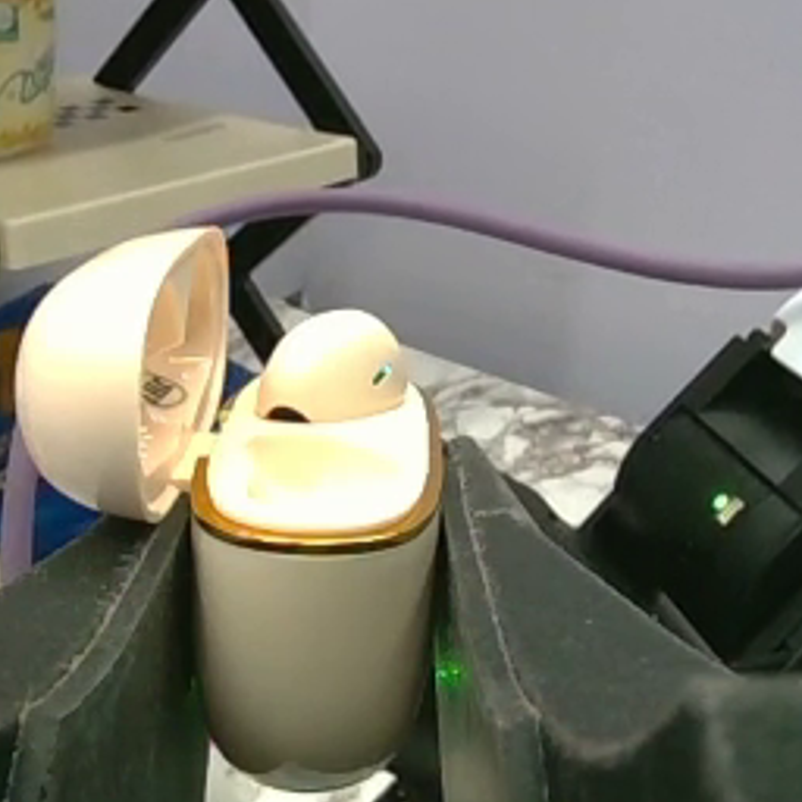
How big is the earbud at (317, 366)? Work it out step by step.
Real size ~ 1.4 cm
Endpoints: (267, 366), (402, 366)
Size in pixels = 402 - 267 = 135 px
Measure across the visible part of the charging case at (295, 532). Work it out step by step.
Real size ~ 5.2 cm
Endpoints: (111, 249), (415, 717)
Size in pixels = sqrt((415 - 111)**2 + (717 - 249)**2) = 558 px
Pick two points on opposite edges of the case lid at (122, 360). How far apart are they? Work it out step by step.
Real size ~ 2.5 cm
Endpoints: (122, 245), (122, 515)
Size in pixels = 515 - 245 = 270 px
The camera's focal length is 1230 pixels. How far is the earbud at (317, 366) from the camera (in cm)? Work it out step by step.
Depth = focal length * real size / size in pixels = 1230 * 1.4 / 135 = 12.8 cm
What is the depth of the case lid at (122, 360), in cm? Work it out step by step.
Depth = focal length * real size / size in pixels = 1230 * 2.5 / 270 = 11.4 cm
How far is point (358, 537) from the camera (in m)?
0.102
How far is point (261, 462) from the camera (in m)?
0.114
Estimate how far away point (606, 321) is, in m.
0.949
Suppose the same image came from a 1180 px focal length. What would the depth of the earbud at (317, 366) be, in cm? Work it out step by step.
Depth = focal length * real size / size in pixels = 1180 * 1.4 / 135 = 12.2 cm
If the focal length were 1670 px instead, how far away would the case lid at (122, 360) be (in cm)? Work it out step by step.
Depth = focal length * real size / size in pixels = 1670 * 2.5 / 270 = 15.5 cm
